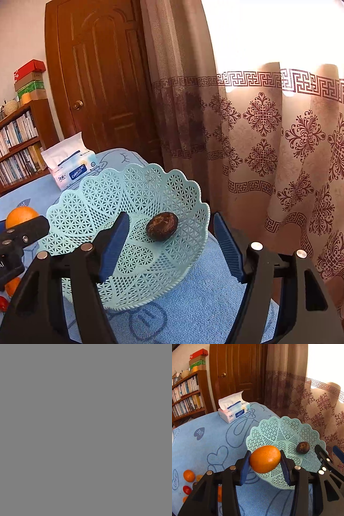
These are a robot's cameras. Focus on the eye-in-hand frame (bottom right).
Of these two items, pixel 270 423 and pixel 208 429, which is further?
pixel 208 429

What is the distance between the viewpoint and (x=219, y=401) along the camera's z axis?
28.2cm

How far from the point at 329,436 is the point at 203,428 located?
680mm

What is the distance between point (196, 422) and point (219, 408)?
6.28 inches

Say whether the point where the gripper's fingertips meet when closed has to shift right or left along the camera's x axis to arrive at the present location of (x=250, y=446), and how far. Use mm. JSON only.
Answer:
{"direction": "left", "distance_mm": 28}

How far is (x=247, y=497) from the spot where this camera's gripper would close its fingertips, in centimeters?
11.8

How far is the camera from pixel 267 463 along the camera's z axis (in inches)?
3.54

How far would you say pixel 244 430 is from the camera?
0.290 meters

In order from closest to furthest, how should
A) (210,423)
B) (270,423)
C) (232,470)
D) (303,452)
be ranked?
(232,470), (303,452), (270,423), (210,423)

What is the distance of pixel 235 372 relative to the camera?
882 millimetres

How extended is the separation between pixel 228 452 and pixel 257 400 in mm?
1119

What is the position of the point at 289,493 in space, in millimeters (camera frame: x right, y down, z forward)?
(69, 146, 134)

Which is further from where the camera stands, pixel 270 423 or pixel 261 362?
pixel 261 362

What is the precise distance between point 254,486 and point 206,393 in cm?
117.9

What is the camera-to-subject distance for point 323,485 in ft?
0.126

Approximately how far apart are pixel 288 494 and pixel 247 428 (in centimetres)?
24.8

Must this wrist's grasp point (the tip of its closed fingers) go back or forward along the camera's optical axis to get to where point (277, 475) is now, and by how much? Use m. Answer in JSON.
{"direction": "forward", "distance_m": 0.031}

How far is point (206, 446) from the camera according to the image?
237mm

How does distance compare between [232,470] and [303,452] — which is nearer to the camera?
[232,470]

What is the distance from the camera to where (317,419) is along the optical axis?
517 mm

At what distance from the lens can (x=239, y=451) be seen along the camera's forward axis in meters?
0.227

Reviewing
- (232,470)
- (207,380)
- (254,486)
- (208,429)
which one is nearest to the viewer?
(232,470)

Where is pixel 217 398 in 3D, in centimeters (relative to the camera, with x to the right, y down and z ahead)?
(-63.3, -47.4, 106.7)

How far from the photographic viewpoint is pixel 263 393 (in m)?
1.151

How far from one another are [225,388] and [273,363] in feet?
2.411

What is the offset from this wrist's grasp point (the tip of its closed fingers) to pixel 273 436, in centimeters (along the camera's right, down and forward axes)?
(3.7, -1.5, 12.2)

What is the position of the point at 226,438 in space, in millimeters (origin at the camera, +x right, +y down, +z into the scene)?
(-107, 29, 262)
